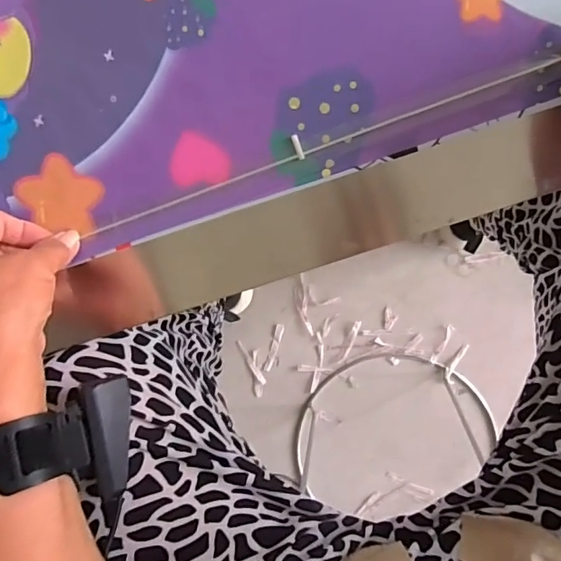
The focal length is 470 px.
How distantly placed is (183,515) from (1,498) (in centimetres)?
12.5

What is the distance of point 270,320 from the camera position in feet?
2.700

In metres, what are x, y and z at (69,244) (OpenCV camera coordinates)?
(-0.146, -0.026, 0.350)

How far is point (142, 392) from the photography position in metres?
0.364

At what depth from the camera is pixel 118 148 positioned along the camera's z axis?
1.123ft

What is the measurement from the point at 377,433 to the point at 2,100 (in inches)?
28.45

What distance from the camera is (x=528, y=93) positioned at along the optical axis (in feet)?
0.962

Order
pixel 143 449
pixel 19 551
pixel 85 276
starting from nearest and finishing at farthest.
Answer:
1. pixel 19 551
2. pixel 143 449
3. pixel 85 276

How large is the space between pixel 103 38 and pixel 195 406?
28.3 centimetres

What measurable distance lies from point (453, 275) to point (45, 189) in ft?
2.019

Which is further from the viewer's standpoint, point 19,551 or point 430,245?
point 430,245

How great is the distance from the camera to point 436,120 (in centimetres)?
30.7

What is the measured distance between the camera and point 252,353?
836 millimetres

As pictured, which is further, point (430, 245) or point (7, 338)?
point (430, 245)

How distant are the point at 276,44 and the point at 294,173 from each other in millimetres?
89

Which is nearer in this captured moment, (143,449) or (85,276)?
(143,449)

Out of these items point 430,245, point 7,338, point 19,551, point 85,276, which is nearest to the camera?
point 19,551

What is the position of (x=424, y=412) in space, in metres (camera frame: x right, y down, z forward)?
(0.252, 0.225, 0.794)

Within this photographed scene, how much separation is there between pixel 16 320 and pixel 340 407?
2.069 ft

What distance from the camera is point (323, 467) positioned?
85.1 cm

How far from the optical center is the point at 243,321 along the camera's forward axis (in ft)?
2.719

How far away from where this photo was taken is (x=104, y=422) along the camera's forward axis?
1.009ft

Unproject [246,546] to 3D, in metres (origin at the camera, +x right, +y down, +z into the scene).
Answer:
(-0.021, 0.188, 0.351)
